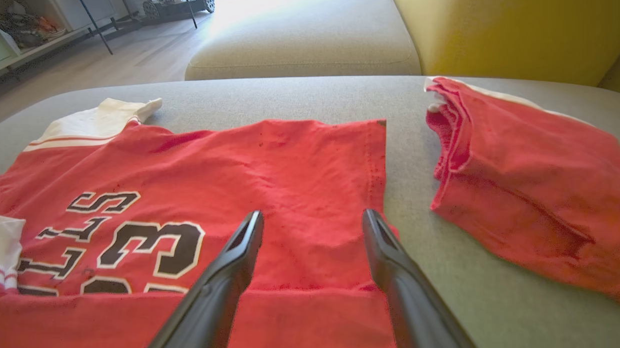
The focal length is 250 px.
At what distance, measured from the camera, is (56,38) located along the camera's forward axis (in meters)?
1.897

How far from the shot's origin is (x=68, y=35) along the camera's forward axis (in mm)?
1959

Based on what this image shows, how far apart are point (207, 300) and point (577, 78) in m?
0.689

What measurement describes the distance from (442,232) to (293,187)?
0.369 ft

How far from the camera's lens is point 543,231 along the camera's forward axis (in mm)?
143

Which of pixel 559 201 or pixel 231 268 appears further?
pixel 559 201

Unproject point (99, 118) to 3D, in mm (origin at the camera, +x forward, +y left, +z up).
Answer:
(330, 284, 75)

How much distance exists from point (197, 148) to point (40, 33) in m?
2.755

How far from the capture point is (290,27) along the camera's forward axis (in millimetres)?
652

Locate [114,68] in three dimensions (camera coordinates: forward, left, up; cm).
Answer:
(169.4, 133.5, 72.4)

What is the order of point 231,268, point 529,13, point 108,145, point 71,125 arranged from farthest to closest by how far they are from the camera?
point 529,13, point 71,125, point 108,145, point 231,268

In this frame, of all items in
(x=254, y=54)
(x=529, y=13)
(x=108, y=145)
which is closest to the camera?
(x=108, y=145)

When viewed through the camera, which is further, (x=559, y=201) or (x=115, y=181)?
(x=115, y=181)

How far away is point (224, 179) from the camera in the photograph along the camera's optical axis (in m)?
0.204

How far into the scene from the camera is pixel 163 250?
0.546ft

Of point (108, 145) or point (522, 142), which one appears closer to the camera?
point (522, 142)

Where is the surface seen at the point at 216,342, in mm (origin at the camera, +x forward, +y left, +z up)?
(58, 24, -43)

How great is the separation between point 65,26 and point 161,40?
0.738 m

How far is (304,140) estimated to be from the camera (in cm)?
22.4

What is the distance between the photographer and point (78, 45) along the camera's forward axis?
87.85 inches

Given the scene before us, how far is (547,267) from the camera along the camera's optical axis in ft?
0.452

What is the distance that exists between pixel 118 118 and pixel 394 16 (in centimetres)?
73.3

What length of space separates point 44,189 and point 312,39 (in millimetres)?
550
